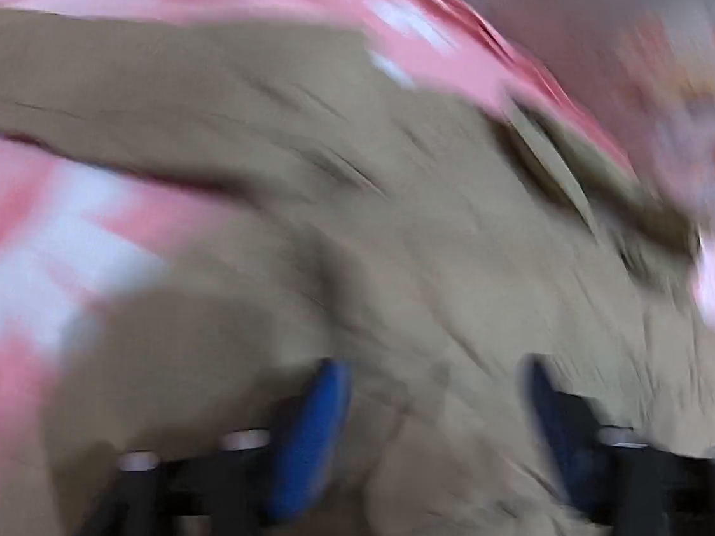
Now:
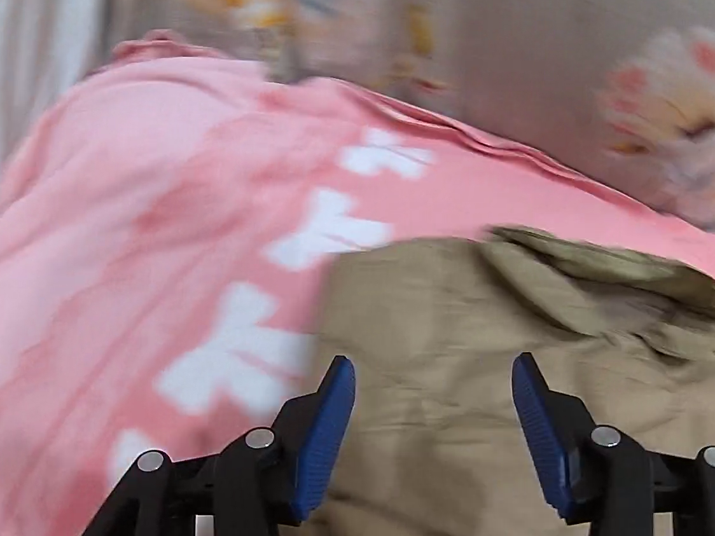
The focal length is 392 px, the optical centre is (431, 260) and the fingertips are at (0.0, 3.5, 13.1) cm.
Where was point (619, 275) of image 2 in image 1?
[611, 184]
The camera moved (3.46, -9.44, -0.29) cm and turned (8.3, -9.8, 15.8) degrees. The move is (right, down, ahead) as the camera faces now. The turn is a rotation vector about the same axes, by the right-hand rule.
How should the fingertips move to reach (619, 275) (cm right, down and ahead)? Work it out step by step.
Same point in image 1: (611, 184)
Lens distortion: too large to triangulate
Depth by eye ≈ 32.8 cm
Right of the camera ≈ 17.2 cm
Down from the camera ≈ 1.4 cm
From the fingertips = (right, down, depth) − fingertips = (17.2, 1.4, 32.8) − (0.0, 3.5, 13.1) = (17.2, -2.1, 19.7) cm
If I closed now, would that point be between the fingertips? no
